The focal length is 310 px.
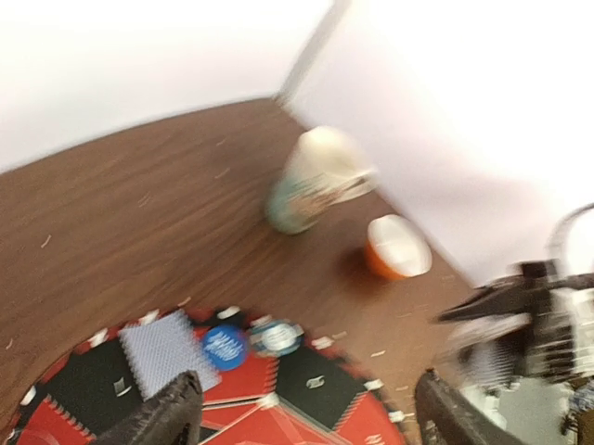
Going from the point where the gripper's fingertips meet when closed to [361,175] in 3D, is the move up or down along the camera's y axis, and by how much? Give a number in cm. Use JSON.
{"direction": "up", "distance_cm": 12.5}

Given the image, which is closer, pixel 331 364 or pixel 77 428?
pixel 77 428

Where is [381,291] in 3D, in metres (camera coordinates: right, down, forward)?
(0.123, 0.096, 0.489)

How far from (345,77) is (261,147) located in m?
0.31

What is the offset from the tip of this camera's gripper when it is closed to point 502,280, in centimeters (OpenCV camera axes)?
(17.6, -0.9, 14.7)

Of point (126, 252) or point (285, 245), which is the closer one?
point (126, 252)

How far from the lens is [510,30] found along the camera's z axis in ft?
1.46

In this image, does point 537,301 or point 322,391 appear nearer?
point 537,301

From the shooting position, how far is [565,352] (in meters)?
0.12

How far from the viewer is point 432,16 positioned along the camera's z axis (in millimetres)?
520

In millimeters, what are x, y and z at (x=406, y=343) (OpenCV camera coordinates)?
(158, 174, 451)

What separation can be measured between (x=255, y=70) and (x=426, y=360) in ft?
2.10

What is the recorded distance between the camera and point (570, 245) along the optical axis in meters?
0.54

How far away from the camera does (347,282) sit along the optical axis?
463 millimetres

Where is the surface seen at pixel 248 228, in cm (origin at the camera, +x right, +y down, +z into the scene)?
(-8.0, -0.5, 42.8)

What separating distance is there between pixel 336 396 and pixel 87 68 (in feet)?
1.69

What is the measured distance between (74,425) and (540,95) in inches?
33.94

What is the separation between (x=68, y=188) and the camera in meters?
0.31

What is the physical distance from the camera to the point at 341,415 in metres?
0.33

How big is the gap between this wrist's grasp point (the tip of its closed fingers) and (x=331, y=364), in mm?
293

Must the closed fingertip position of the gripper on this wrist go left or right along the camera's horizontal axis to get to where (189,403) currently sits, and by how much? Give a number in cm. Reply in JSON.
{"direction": "left", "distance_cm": 3.7}

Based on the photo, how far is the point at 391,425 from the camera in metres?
0.35

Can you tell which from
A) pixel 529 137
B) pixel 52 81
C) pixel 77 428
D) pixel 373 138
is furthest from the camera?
pixel 373 138

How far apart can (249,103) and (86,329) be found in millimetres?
543

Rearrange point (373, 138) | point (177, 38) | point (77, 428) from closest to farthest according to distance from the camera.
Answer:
point (77, 428), point (177, 38), point (373, 138)

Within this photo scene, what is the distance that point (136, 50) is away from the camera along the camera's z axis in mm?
336

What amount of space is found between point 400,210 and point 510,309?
0.49 m
